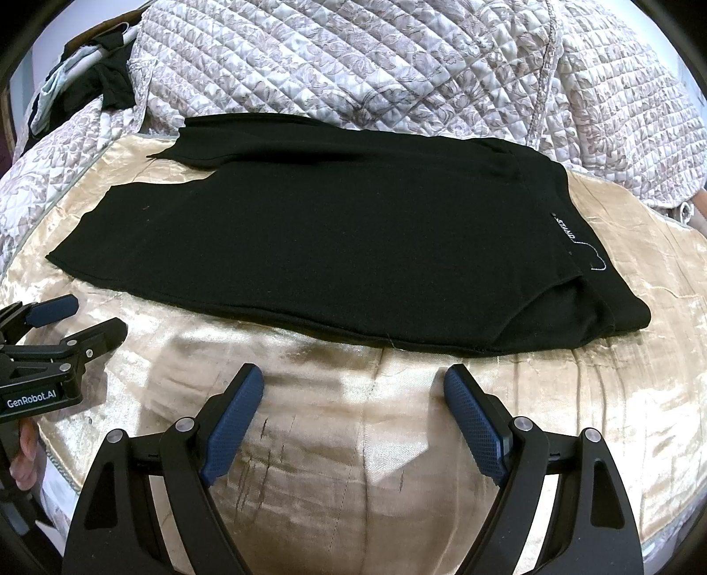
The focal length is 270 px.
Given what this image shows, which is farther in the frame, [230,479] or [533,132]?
[533,132]

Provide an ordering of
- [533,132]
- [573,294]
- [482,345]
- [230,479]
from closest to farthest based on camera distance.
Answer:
[230,479] → [482,345] → [573,294] → [533,132]

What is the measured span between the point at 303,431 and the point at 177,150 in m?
0.445

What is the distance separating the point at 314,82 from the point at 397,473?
18.83 inches

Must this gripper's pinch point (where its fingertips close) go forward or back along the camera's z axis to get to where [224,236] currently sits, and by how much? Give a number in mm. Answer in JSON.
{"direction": "forward", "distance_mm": 45}

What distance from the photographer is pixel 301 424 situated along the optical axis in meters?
0.098

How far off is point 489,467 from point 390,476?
3.8 centimetres

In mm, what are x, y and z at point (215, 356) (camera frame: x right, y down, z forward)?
(-66, 29, 118)

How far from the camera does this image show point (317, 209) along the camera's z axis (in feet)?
0.628

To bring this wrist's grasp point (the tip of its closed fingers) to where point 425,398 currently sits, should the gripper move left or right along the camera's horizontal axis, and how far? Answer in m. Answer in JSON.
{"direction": "right", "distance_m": 0.029}

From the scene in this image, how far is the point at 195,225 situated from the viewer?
0.616 ft

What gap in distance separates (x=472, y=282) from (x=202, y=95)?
1.760 feet

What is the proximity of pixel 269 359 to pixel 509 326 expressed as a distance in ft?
0.379

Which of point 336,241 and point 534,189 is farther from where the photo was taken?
point 534,189

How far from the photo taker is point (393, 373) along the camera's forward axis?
113 millimetres

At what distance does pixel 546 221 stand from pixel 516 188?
51mm

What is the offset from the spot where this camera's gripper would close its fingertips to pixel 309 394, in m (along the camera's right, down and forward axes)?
(-0.019, 0.004, -0.022)

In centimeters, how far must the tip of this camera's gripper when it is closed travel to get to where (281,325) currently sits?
4.2

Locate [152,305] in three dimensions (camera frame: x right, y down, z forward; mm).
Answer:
(-127, 6, 139)

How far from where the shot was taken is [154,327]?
12.8cm

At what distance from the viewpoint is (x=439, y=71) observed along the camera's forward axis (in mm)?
277

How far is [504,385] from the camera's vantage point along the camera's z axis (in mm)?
105

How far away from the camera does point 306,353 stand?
0.394 ft

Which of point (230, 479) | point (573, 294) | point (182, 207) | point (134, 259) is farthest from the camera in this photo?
point (182, 207)

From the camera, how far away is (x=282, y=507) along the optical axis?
0.075m

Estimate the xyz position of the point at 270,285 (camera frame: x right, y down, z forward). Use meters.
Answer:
(-0.043, -0.006, 0.141)

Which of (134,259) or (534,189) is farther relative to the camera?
(534,189)
